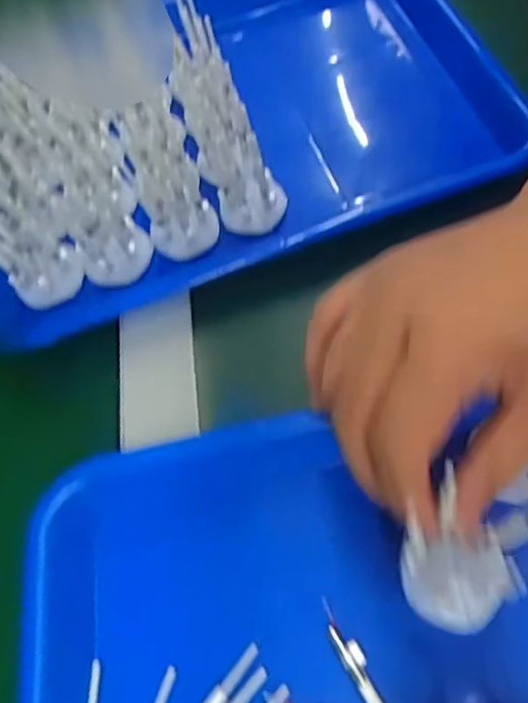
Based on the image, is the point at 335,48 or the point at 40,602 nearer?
the point at 40,602

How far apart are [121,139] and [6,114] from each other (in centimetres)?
6.7

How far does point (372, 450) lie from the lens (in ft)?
0.772

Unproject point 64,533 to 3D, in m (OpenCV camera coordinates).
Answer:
(-0.082, 0.075, 0.297)

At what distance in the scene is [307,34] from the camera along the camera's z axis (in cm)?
46.4

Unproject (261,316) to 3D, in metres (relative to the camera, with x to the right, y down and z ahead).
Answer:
(0.000, -0.022, 0.381)

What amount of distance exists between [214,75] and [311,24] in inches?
4.48

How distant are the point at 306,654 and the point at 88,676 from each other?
0.089 m

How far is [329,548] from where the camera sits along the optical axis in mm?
288

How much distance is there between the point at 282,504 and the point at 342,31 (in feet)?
1.158

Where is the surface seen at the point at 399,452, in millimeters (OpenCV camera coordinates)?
(49, 35, 227)

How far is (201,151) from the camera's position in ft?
1.226

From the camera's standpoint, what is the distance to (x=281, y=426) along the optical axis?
0.965 ft

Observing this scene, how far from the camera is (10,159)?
1.213ft

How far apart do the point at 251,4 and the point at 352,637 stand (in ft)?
1.346

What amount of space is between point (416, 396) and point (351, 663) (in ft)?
0.399

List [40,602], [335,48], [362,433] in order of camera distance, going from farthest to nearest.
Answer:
[335,48], [40,602], [362,433]

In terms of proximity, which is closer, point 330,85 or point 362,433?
point 362,433

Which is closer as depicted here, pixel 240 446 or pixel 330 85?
pixel 240 446

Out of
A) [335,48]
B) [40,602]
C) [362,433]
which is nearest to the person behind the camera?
[362,433]

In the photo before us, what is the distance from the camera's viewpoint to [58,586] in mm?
294

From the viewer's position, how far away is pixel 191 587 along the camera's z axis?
295 millimetres

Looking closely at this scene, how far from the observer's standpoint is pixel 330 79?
1.583 ft
